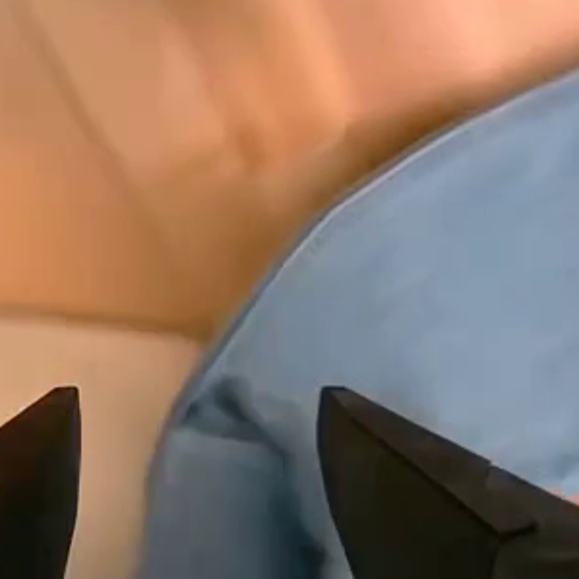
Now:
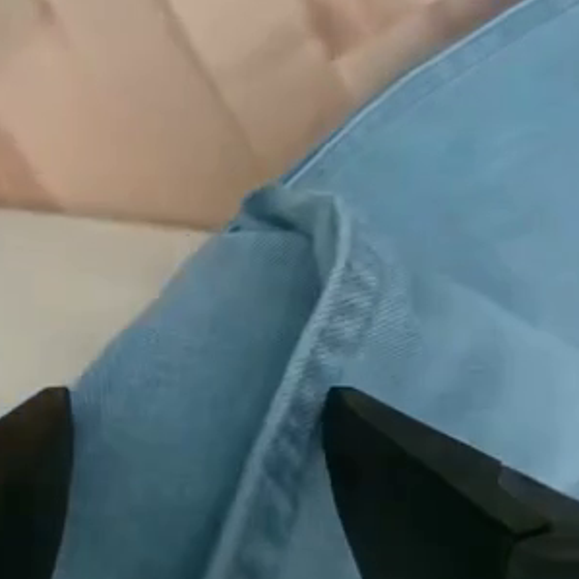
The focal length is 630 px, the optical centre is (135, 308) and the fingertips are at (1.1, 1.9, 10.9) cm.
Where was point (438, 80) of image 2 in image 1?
[372, 204]
